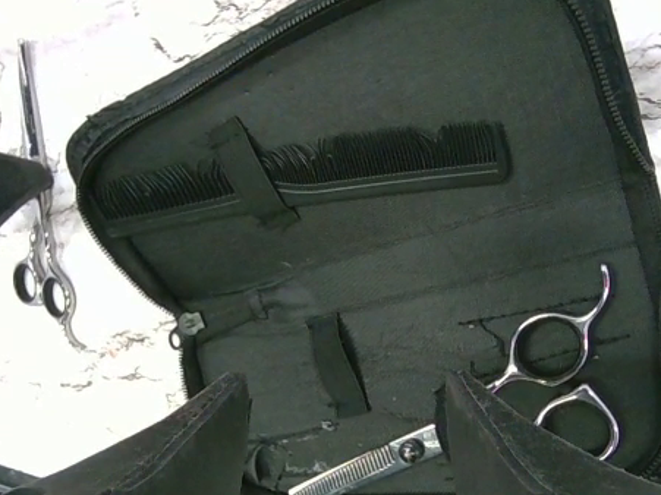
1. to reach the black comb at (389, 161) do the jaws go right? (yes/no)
Yes
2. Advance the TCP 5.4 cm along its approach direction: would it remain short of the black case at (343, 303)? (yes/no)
Yes
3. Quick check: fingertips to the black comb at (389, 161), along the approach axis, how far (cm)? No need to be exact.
9
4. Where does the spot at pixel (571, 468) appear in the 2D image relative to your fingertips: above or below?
Below
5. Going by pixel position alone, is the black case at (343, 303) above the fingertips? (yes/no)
Yes
